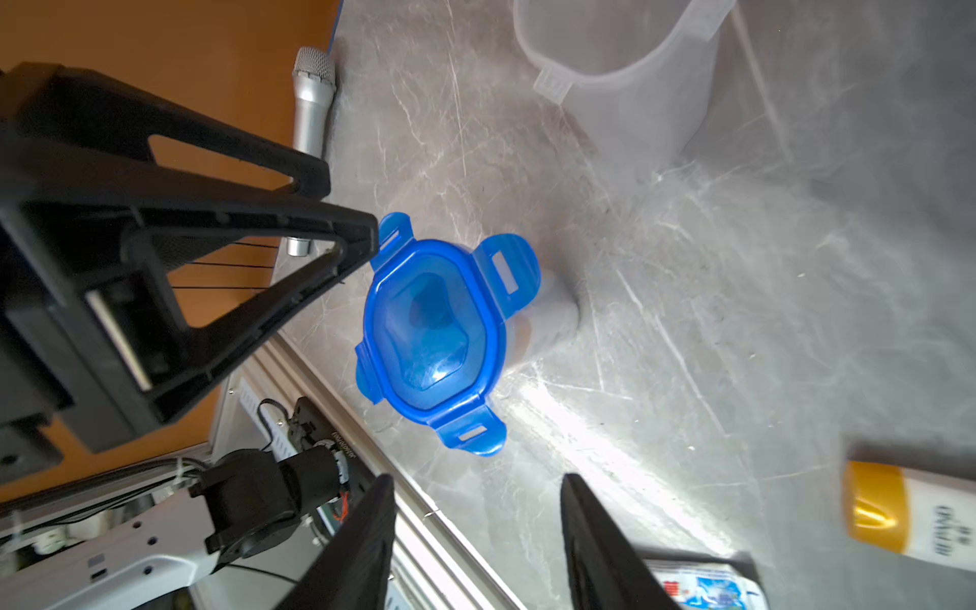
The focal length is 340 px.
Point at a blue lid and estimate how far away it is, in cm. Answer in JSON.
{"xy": [445, 295], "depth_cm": 16.2}
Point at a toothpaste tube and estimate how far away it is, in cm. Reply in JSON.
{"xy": [699, 585], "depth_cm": 22.4}
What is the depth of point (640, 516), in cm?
25.2
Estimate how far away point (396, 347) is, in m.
0.18
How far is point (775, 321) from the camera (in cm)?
21.1
